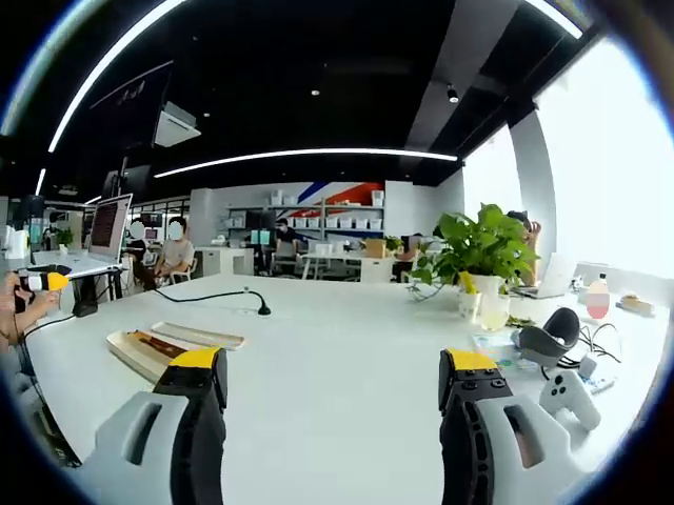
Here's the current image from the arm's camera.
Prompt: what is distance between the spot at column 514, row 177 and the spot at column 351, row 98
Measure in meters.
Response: About 2.51 m, straight-line.

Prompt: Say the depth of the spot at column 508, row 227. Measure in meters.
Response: The depth is 0.54 m.

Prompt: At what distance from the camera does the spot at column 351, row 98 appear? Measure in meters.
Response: Approximately 2.57 m.

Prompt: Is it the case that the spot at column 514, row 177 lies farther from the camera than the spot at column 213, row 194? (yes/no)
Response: no

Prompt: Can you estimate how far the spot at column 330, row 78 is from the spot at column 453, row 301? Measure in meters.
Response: Around 2.76 m, point to point.

